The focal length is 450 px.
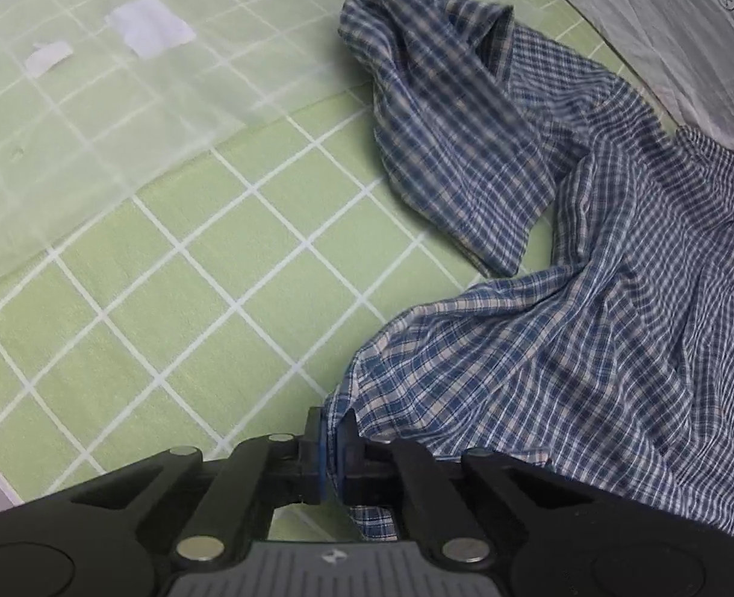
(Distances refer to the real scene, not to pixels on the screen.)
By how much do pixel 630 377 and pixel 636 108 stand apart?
0.250m

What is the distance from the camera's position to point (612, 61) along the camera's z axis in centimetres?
42.8

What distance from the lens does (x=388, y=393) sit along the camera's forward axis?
0.188 meters

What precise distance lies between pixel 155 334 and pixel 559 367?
214 mm

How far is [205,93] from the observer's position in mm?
216

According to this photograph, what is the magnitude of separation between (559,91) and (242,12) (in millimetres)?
253

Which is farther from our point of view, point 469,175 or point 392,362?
point 469,175

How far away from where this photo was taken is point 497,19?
0.753 ft

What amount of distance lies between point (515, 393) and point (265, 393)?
132mm

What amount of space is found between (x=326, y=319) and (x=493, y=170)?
14.0 centimetres

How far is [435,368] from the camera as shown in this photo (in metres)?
0.205

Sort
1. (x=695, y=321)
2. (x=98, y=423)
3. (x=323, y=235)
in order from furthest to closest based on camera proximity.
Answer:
(x=695, y=321) > (x=323, y=235) > (x=98, y=423)

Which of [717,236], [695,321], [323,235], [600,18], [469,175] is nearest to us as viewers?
[323,235]

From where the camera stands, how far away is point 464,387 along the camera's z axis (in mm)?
203

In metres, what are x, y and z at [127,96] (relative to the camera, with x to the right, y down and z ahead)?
(-0.125, -0.109, 0.199)

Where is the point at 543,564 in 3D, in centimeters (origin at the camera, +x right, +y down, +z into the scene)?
(2.6, 3.8, 5.3)

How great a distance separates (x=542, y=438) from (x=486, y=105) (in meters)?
0.196

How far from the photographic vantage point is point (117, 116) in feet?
0.637

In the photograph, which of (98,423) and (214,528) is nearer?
(214,528)

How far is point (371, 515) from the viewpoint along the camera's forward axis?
0.533 feet

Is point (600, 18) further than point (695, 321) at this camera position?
Yes

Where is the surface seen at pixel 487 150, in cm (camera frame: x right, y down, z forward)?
(7.4, -9.0, 25.7)

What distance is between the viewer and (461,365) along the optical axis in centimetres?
21.0
